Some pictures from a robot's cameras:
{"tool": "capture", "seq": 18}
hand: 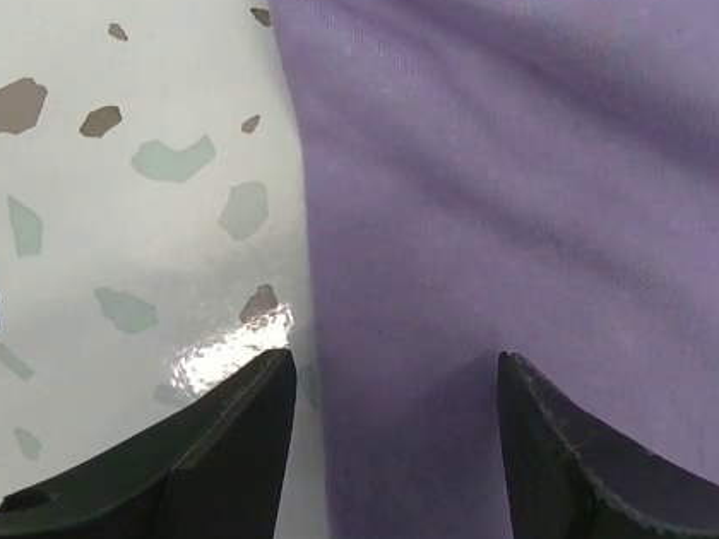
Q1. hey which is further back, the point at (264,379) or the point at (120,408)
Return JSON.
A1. {"result": "point at (120,408)"}

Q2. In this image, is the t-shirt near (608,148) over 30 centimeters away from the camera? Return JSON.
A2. {"result": false}

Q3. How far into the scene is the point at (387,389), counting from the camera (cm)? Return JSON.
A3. {"result_cm": 15.8}

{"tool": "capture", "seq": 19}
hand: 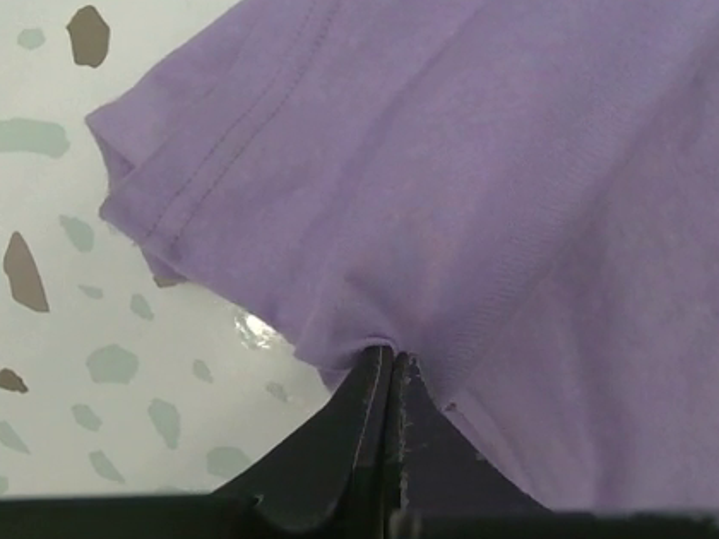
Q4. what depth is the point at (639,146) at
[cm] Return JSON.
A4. {"result_cm": 18.4}

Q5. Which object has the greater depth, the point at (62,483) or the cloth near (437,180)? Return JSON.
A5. {"result": "point at (62,483)"}

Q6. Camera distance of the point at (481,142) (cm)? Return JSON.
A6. {"result_cm": 17.0}

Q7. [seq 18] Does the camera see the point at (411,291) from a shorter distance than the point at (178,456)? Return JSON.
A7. {"result": false}

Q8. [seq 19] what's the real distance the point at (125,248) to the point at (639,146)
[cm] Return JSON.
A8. {"result_cm": 16.2}

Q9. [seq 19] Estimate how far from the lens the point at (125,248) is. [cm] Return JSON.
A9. {"result_cm": 22.2}

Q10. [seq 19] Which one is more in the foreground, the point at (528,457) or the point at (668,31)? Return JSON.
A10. {"result": "point at (668,31)"}

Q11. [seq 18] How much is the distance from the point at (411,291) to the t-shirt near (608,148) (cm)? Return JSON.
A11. {"result_cm": 5.7}

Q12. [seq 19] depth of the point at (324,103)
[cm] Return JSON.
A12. {"result_cm": 19.2}

